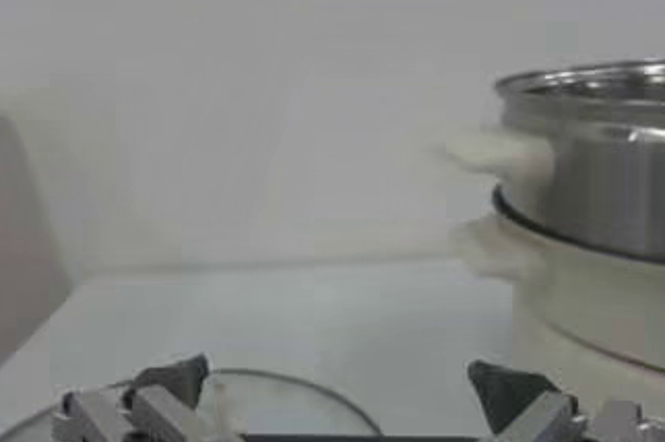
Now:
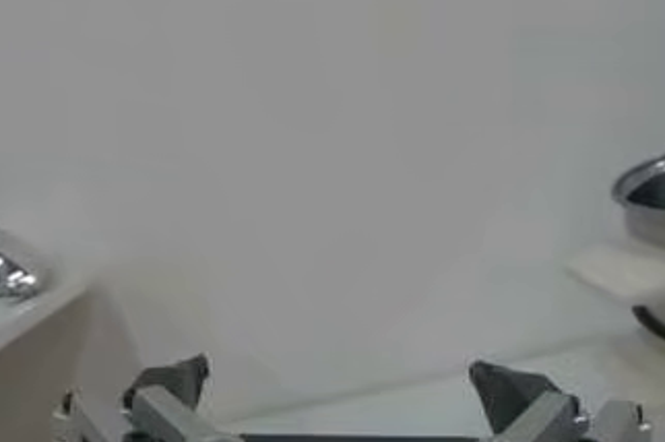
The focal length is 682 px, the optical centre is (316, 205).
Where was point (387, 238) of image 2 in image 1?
[302, 120]
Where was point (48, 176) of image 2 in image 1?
out of view
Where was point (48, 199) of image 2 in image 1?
out of view
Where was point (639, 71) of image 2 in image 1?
[571, 0]
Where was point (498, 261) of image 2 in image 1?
[404, 161]
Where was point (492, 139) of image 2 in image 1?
[420, 41]
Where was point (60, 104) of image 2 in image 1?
out of view
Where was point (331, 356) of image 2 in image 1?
[229, 226]
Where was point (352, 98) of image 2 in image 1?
out of view
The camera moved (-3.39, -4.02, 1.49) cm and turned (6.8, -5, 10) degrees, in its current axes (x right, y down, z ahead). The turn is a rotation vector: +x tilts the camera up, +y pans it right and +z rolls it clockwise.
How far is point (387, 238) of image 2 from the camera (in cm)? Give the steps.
Same point in image 1: (302, 120)
Lens distortion: small
Corrected for the turn = (302, 120) rotated by (-6.8, 5, -10) degrees = (354, 199)
Parallax in y = 199 − 238 = -39 px
Pixels from centre = 199 − 205 = -6 px
Depth = (focal length × move down − pixels from centre × move ahead) ÷ parallax = (682 × (-4.02) − (-6) × 1.49) ÷ (-39) = (-2741.64 − (-8.94)) ÷ (-39) = -2732.7 ÷ (-39) = 70.1 cm
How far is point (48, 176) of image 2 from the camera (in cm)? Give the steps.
Same point in image 1: out of view, so can't triangulate
Estimated depth ≈ 72.7 cm
